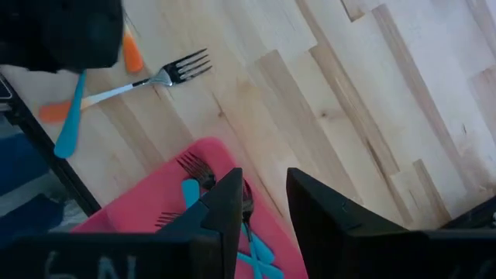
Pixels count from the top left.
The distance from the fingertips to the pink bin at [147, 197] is 24.3 cm.
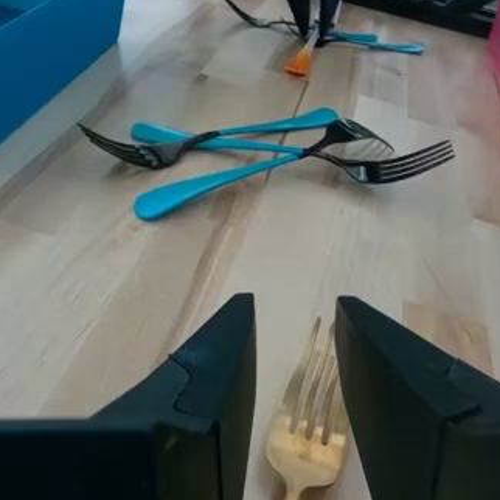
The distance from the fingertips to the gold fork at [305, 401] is 10.6 cm.
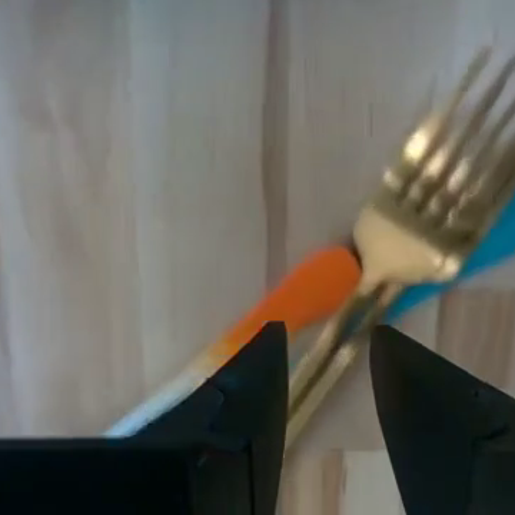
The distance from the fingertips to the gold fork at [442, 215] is 4.6 cm.
